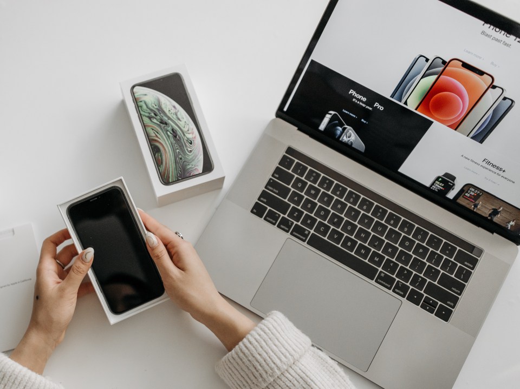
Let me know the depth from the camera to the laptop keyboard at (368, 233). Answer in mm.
684 millimetres
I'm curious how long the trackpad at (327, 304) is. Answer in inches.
6.2 inches
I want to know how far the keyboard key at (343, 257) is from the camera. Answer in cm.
67.6 centimetres
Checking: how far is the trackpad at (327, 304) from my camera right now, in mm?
664 millimetres
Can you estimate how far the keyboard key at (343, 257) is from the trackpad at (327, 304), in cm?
6.0 centimetres
